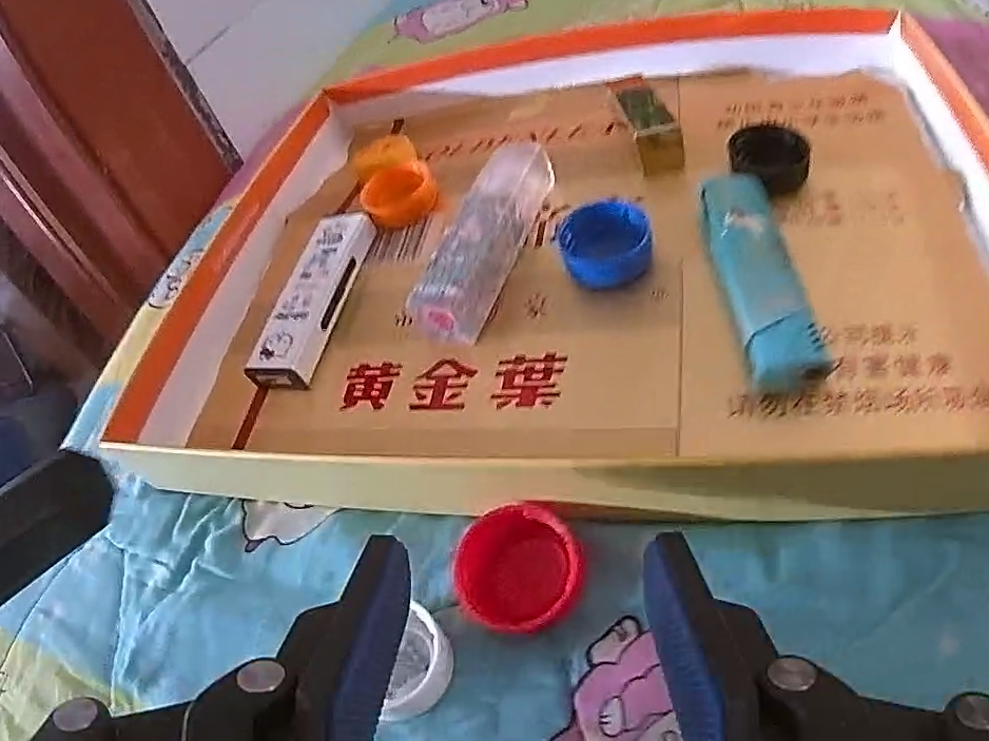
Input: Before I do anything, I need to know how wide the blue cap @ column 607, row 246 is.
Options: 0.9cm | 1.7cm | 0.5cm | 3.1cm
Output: 3.1cm
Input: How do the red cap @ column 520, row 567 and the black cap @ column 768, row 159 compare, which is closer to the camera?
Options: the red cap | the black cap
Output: the red cap
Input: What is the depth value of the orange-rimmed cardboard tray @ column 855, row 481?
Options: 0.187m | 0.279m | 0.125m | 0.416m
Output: 0.125m
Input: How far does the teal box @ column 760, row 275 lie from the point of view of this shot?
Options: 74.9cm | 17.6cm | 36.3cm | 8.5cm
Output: 17.6cm
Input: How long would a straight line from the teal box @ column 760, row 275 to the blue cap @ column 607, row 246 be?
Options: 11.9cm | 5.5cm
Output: 5.5cm
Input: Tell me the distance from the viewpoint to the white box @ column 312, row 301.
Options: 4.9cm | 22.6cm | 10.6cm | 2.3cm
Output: 22.6cm
